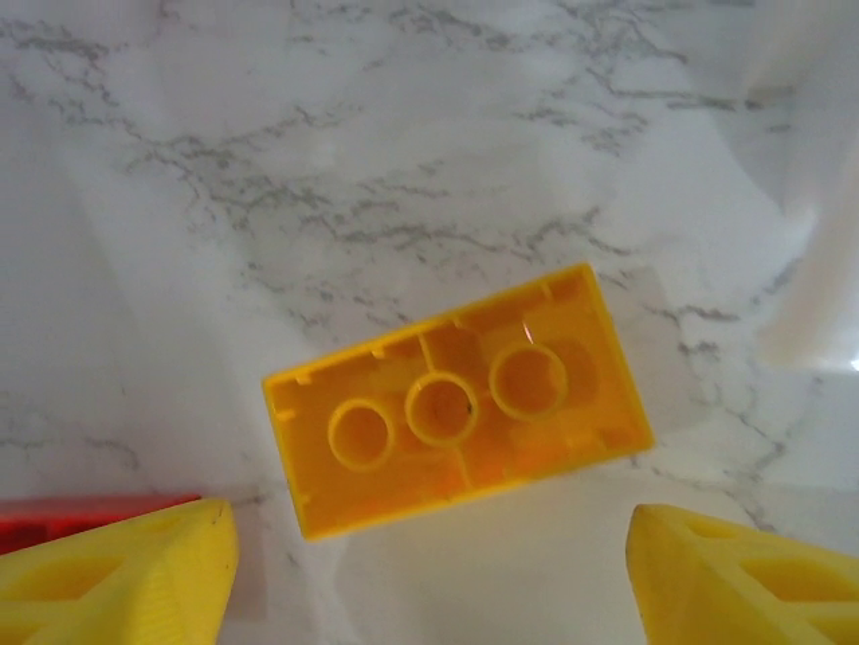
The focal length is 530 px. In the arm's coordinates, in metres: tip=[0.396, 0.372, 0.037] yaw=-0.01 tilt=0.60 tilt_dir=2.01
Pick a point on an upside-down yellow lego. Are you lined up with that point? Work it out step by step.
Upside-down yellow lego: pixel (458, 399)
Where the gripper would land if lowered vertically: (459, 505)
Offset right in the image ≈ 0.005 m
Offset up in the image ≈ 0.023 m
Image right, in the arm's axes = (cos(yaw), sin(yaw)) = (cos(-0.01), sin(-0.01)) = (1.000, -0.010)
Image up, in the arm's axes = (-sin(yaw), cos(yaw)) = (0.010, 1.000)
Move = offset right × image right + offset up × image up = 0.005 × (1.000, -0.010) + 0.023 × (0.010, 1.000) = (0.005, 0.023) m
New position = tip + move = (0.396, 0.372) + (0.005, 0.023) = (0.401, 0.395) m
Distance to move = √(0.005² + 0.023²) = 0.024 m
Lined up (within 0.02 m)? 0.024 ≥ 0.02, so no
